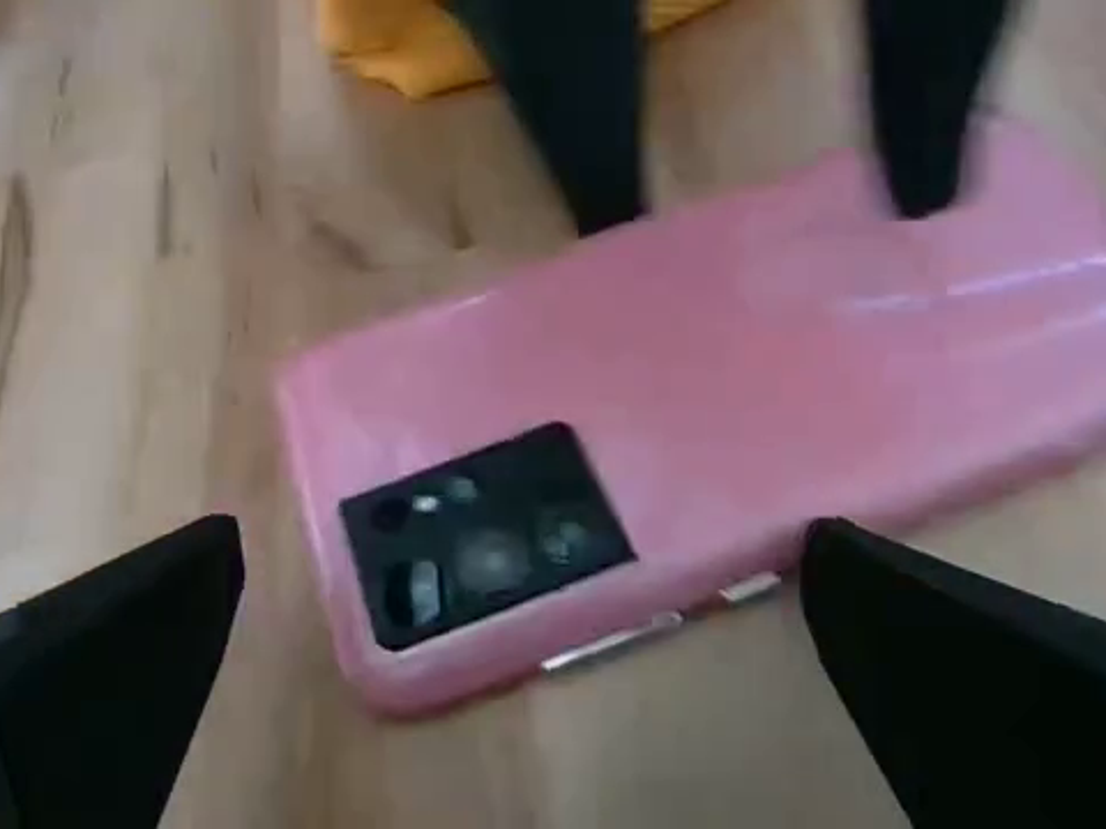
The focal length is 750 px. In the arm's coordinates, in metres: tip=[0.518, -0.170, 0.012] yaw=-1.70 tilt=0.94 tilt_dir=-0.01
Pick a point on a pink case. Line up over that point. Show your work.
Pink case: pixel (805, 358)
Where the gripper would land: (530, 578)
Gap right in the picture: about 0.051 m
Gap up in the picture: about 0.038 m
Picture right, in the arm's axes = (cos(yaw), sin(yaw)) = (cos(-1.70), sin(-1.70)) = (-0.129, -0.992)
Picture up, in the arm's axes = (-sin(yaw), cos(yaw)) = (0.992, -0.129)
Move = gap right * picture right + gap up * picture up = 0.051 * (-0.129, -0.992) + 0.038 * (0.992, -0.129) = (0.031, -0.055) m
Target = tip + move = (0.518, -0.170) + (0.031, -0.055) = (0.549, -0.225) m
Distance to move = sqrt(0.031^2 + (-0.055)^2) = 0.063 m
Lined up before the move (within 0.02 m)? 0.063 >= 0.02, so no
